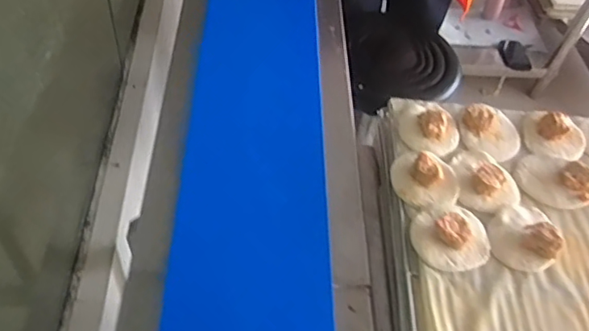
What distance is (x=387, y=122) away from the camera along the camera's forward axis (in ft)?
2.79

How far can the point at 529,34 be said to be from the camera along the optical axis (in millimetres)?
2114

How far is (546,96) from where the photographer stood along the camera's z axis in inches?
81.00

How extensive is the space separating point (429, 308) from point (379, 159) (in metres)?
0.27

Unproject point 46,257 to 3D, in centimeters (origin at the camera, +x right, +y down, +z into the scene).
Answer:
(-52.8, 19.4, 114.0)

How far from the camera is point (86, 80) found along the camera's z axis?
1.33 meters

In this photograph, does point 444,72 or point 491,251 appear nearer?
point 491,251

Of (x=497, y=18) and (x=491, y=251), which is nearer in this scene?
(x=491, y=251)

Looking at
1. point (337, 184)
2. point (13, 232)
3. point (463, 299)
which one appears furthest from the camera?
point (13, 232)

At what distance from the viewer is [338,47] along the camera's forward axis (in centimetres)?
97.2

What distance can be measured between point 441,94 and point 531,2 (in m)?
1.28

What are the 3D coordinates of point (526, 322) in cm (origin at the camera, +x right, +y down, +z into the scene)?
(27.2, 18.3, 65.5)

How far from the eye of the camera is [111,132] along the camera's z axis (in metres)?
1.33

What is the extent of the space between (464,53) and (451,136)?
55.56 inches

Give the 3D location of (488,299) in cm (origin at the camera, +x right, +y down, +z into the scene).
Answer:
(23.3, 16.0, 66.7)

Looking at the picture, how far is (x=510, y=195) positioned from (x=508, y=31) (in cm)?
157.1

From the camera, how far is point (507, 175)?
774 mm

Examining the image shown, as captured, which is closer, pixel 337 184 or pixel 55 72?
pixel 337 184

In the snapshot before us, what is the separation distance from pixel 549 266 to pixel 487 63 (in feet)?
4.97

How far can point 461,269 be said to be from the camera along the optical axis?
0.68 meters

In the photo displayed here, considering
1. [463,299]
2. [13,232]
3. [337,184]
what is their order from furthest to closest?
[13,232]
[337,184]
[463,299]

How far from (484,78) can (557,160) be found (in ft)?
4.47

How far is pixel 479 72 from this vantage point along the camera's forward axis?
2.08 meters
